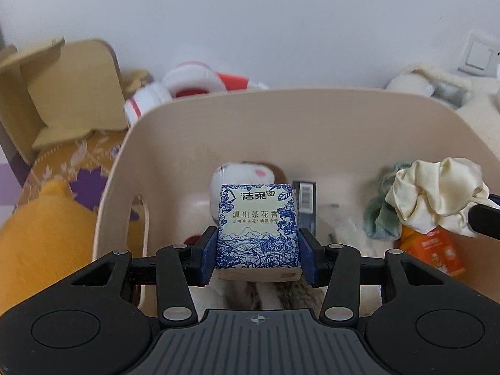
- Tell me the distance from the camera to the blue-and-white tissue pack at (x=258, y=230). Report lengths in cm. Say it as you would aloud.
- fourteen centimetres
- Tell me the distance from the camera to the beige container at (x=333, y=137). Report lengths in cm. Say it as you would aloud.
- twenty-five centimetres
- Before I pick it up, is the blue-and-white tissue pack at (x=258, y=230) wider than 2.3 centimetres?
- yes
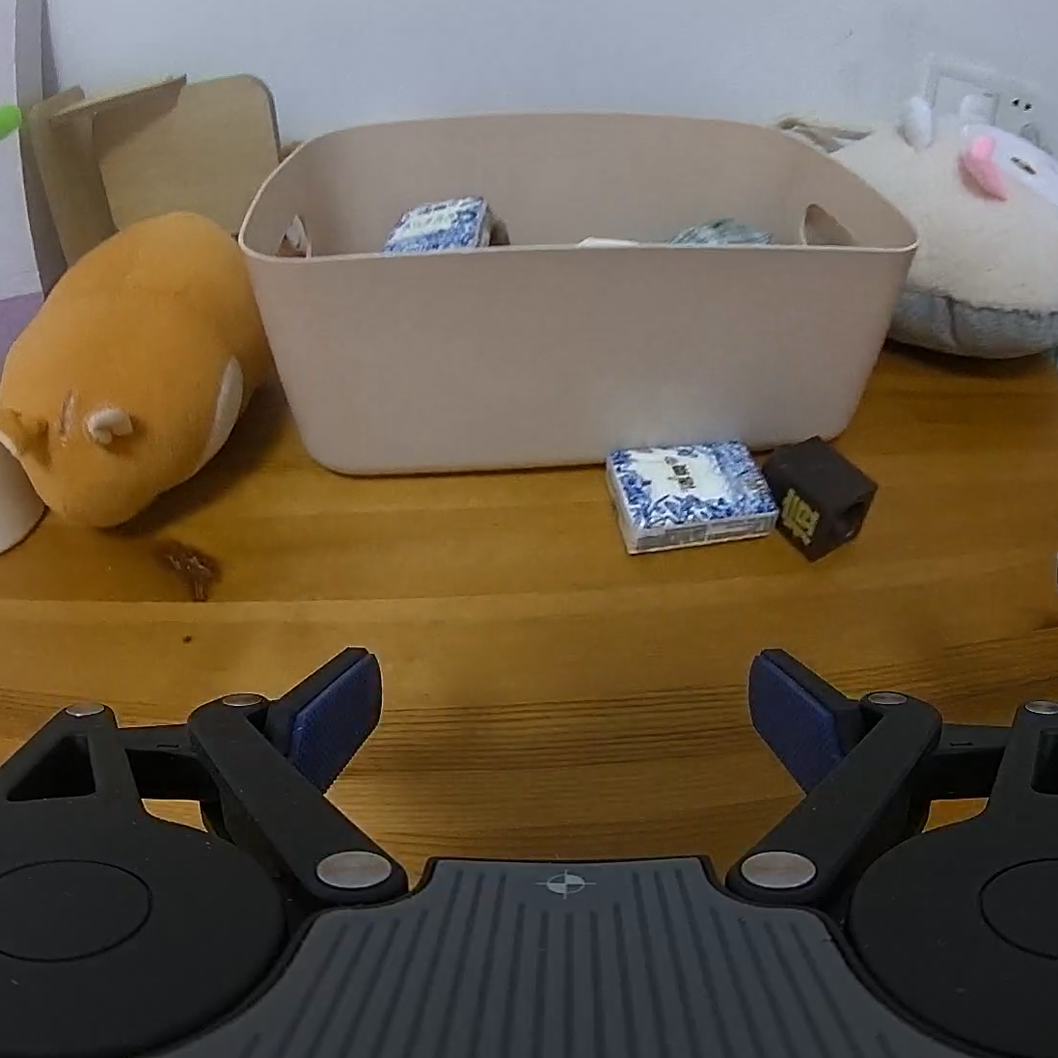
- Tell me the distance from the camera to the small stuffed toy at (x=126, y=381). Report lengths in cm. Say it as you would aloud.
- twenty-five centimetres
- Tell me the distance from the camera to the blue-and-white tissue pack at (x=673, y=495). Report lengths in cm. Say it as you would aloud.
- twenty-nine centimetres
